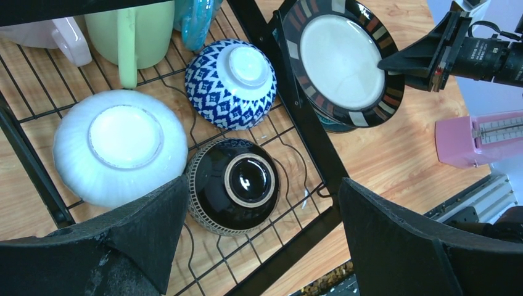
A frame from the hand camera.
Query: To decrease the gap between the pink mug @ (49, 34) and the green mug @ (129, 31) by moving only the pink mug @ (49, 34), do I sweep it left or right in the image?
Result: Right
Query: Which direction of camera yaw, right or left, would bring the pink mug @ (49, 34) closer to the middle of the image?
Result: Left
